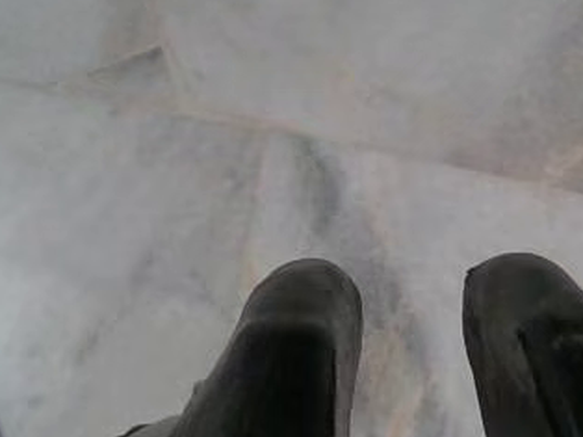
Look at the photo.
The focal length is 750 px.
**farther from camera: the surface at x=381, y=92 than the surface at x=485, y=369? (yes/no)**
yes

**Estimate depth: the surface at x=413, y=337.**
~63.4 cm

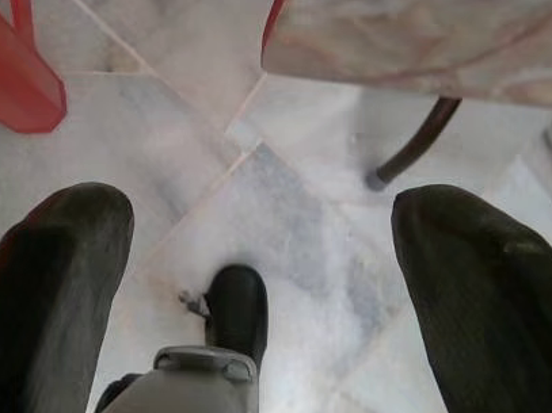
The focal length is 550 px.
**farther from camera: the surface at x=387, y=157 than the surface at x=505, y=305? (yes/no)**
yes

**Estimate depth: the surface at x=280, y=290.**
~67.8 cm

